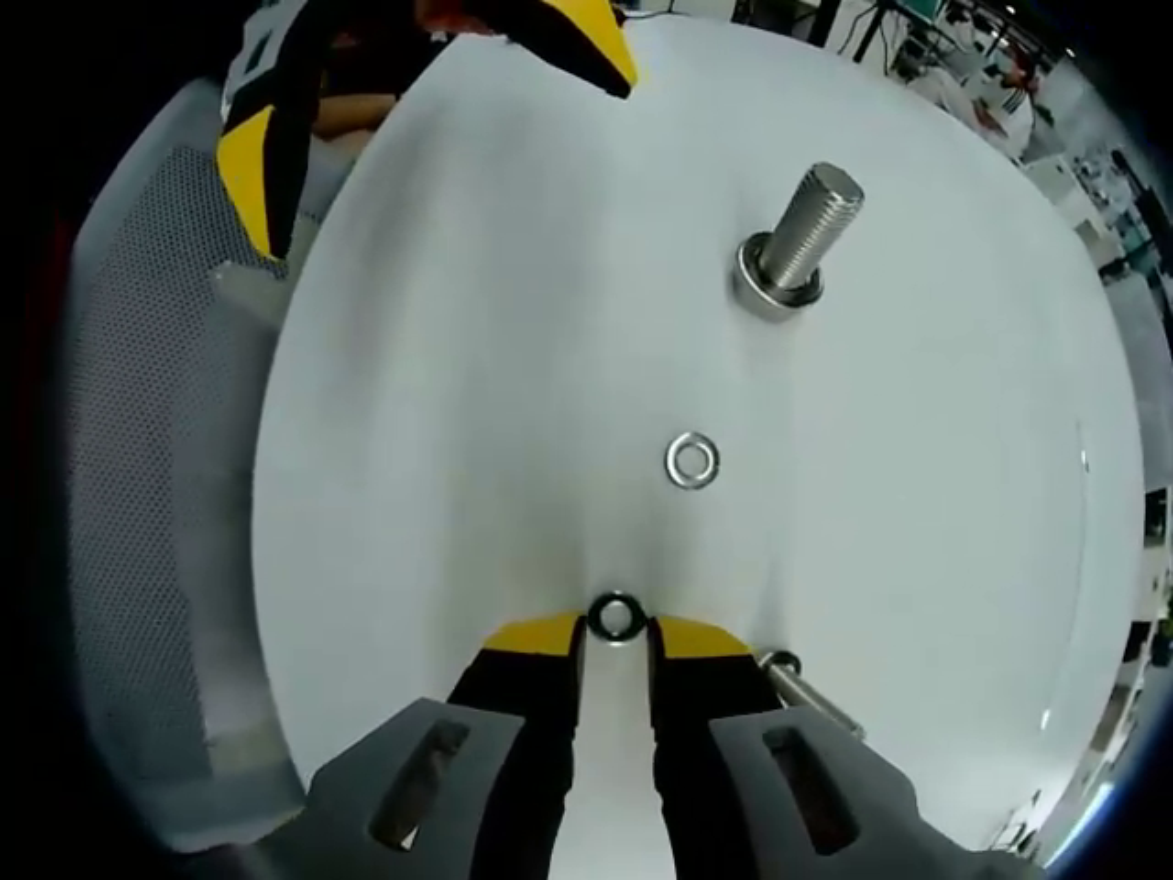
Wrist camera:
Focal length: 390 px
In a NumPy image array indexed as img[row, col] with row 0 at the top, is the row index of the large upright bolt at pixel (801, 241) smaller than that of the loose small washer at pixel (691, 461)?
yes
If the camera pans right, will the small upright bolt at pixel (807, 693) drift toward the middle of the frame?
yes
